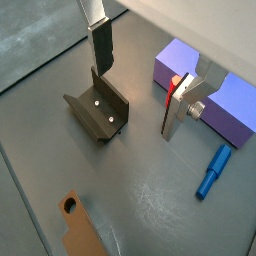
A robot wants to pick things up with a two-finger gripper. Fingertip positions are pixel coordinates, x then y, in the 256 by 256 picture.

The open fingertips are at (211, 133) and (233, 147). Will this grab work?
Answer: No

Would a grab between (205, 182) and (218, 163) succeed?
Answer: No

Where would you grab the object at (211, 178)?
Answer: [[202, 162], [222, 183]]

